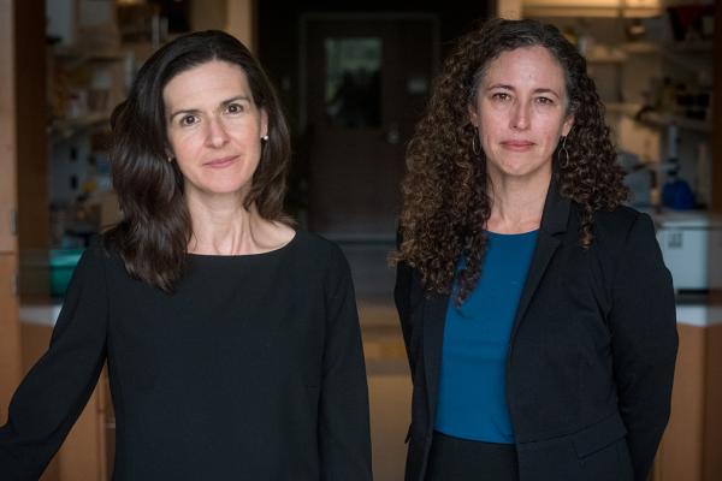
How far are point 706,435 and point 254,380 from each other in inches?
84.6

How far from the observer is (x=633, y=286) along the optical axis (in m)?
2.09

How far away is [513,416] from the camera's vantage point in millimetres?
2047

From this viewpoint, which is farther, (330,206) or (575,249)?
(330,206)

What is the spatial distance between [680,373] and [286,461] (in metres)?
2.05

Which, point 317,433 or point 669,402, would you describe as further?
point 669,402

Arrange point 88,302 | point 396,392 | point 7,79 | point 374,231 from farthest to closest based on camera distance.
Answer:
point 374,231
point 396,392
point 7,79
point 88,302

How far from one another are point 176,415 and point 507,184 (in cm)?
79

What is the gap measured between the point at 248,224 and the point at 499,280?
1.66 ft

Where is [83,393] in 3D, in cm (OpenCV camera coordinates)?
(-41, 23, 178)

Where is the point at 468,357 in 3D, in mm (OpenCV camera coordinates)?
(191, 208, 2109)

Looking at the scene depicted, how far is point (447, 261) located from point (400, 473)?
7.14 feet

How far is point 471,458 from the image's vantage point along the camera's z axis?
2.08 meters

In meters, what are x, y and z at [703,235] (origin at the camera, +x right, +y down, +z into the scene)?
(1.23, -0.02, 4.25)

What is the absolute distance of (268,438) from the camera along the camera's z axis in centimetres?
176

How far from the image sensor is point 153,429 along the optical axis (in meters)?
1.73

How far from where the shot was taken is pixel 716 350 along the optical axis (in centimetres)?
351

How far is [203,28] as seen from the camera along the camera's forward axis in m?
6.68

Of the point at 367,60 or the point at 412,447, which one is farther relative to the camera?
the point at 367,60

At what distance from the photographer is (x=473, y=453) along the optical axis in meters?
2.09

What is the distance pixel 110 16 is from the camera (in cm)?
585

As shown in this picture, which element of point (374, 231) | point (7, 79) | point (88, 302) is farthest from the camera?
point (374, 231)

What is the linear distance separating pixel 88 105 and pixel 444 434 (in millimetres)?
4198
